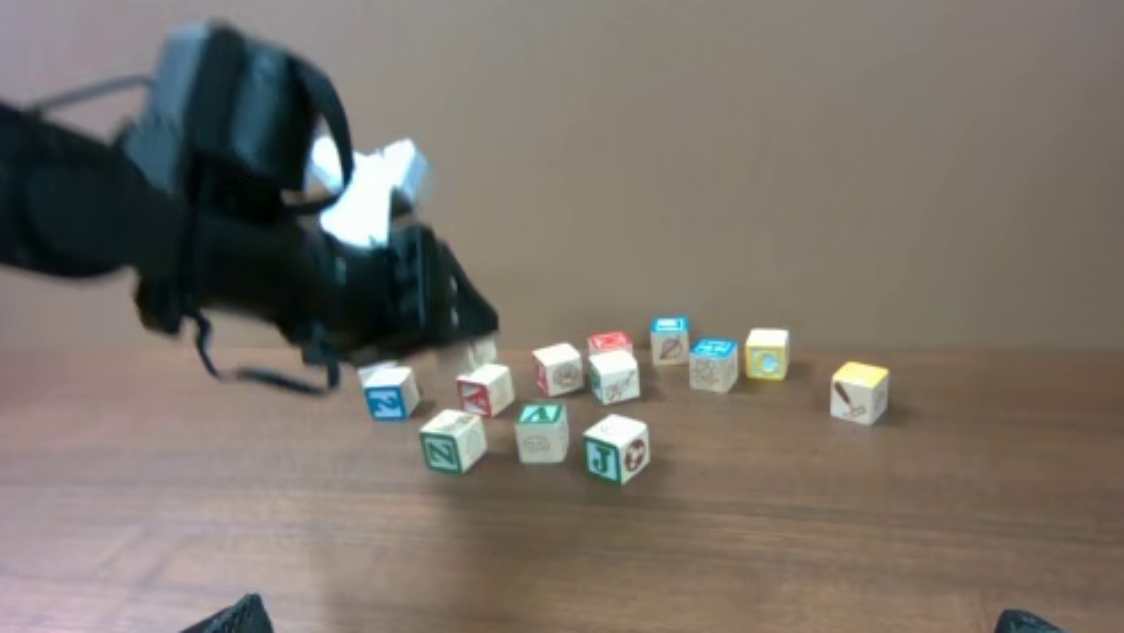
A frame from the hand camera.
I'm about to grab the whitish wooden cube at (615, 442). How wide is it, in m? About 0.040 meters.
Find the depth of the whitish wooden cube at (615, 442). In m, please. 0.455 meters or so.
